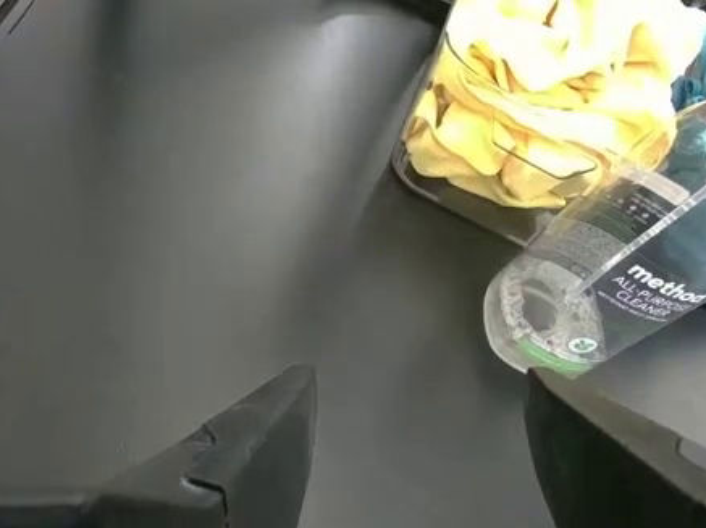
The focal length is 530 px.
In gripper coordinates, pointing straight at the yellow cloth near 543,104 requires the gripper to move up.
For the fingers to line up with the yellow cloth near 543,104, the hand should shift 10.1 centimetres to the right.
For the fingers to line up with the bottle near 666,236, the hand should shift 12.3 centimetres to the right.
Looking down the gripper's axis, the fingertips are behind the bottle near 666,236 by 14.0 centimetres.
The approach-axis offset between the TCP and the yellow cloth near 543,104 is 27.9 centimetres.
